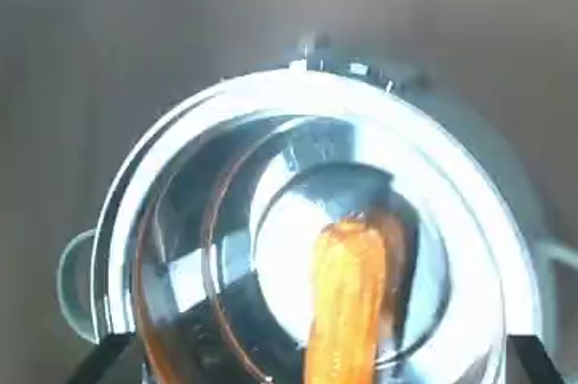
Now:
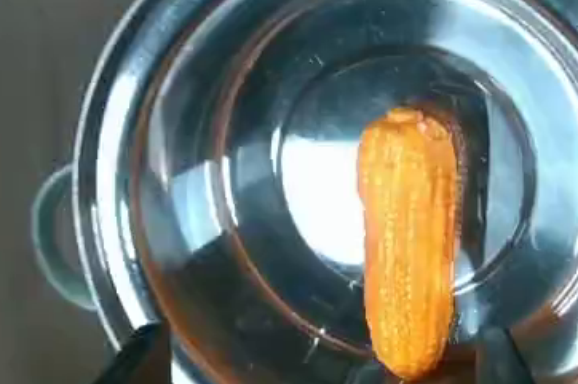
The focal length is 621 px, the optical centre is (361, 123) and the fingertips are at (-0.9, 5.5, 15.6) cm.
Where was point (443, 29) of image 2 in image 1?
[392, 160]
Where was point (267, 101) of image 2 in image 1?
[250, 195]
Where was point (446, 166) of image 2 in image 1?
[376, 270]
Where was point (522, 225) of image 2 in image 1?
[437, 321]
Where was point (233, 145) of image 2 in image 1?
[220, 228]
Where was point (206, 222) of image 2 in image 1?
[193, 279]
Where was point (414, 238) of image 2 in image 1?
[345, 323]
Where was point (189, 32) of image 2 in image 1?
[190, 151]
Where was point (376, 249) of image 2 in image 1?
[315, 327]
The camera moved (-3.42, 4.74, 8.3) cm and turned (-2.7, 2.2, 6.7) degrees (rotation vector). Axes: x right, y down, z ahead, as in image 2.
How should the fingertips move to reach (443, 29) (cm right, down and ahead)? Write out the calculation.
Match in image 1: (392, 160)
Lens distortion: small
Corrected for the turn = (392, 160) rotated by (2.7, -2.2, -6.7) degrees = (371, 128)
Shift in y = 128 - 29 = 99 px
Pixels from centre = 128 - 123 = 5 px
Depth = (focal length × move down - pixels from centre × move ahead) / shift = (621 × 4.74 - 5 × 8.3) / 99 = (2943.54 - 41.5) / 99 = 2902.04 / 99 = 29.3 cm
Right of the camera = (x - centre x) × depth / focal length = (443 - 361) × 29.3 / 621 = 3.9 cm
Down from the camera = (y - centre y) × depth / focal length = (29 - 123) × 29.3 / 621 = -4.4 cm
From the fingertips = (right, down, depth) - fingertips = (3.9, -4.4, 29.3) - (-0.9, 5.5, 15.6) = (4.8, -9.9, 13.7) cm
Between the fingers? no
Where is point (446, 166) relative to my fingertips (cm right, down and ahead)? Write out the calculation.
Match in image 1: (376, 270)
Lens distortion: small
Corrected for the turn = (376, 270) rotated by (2.7, -2.2, -6.7) degrees = (367, 238)
Shift in x = 367 - 446 = -79 px
Pixels from centre = 367 - 361 = 6 px
Depth = (focal length × move right - pixels from centre × move ahead) / shift = (621 × (-3.42) - 6 × 8.3) / (-79) = (-2123.82 - 49.8) / (-79) = -2173.62 / (-79) = 27.5 cm
Right of the camera = (x - centre x) × depth / focal length = (446 - 361) × 27.5 / 621 = 3.8 cm
Down from the camera = (y - centre y) × depth / focal length = (166 - 123) × 27.5 / 621 = 1.9 cm
From the fingertips = (right, down, depth) - fingertips = (3.8, 1.9, 27.5) - (-0.9, 5.5, 15.6) = (4.7, -3.6, 11.9) cm
Between the fingers? no
